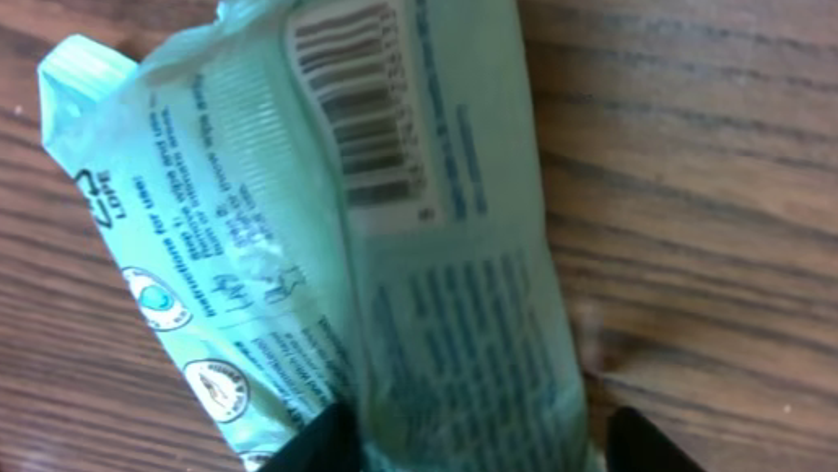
The small barcode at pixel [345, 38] won't move. To reach it, does the teal packet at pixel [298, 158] go up or down in the image?
Up.
Is the width of the small barcode too great for fingers that open to 3 cm? True or false?
False.
